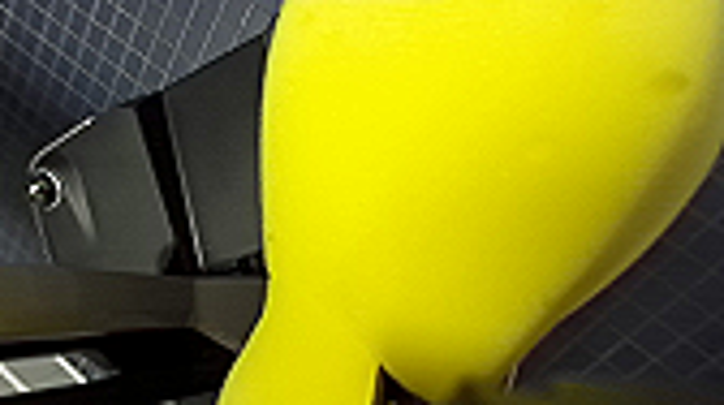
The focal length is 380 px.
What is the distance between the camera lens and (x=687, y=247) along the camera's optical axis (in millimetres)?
553

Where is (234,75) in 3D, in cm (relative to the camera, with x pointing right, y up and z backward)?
(-13.5, 15.1, -43.5)

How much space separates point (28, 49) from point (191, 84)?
0.692 meters

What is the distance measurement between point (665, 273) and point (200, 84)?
71.5 centimetres

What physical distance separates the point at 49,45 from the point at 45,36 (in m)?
0.020

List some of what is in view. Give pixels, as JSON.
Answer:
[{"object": "yellow sponge", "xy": [463, 183]}]

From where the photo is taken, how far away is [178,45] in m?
0.743

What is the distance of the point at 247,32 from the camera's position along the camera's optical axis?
69.9 centimetres

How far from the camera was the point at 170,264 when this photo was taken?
0.455 metres

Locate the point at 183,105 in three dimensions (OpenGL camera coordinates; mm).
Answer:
(-209, 125, -466)

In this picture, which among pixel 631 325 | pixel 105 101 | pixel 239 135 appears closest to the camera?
pixel 239 135

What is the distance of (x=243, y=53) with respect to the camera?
0.431 m

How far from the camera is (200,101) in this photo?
0.455 metres

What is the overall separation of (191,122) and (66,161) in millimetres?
185

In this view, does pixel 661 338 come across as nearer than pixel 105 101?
Yes

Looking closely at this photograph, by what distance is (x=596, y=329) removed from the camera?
60.3 centimetres

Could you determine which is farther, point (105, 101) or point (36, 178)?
point (105, 101)

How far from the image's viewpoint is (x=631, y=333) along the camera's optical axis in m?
0.594
